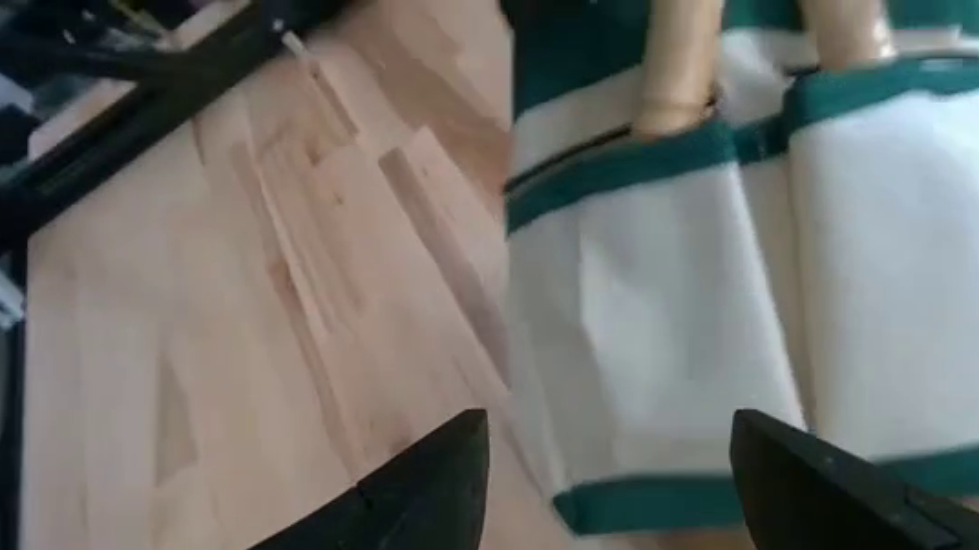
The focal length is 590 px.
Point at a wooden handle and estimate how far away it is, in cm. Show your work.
Position in the image: (689, 94)
Edge pixels: (643, 63), (715, 74)
Size in the image = sqrt((715 - 643)**2 + (74 - 63)**2) = 73 px
Actual size ~ 1.8 cm
Depth = focal length * actual size / size in the image = 590 * 1.8 / 73 = 14.5 cm
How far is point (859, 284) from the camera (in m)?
0.144
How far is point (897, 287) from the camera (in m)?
0.143
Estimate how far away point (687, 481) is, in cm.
16.8
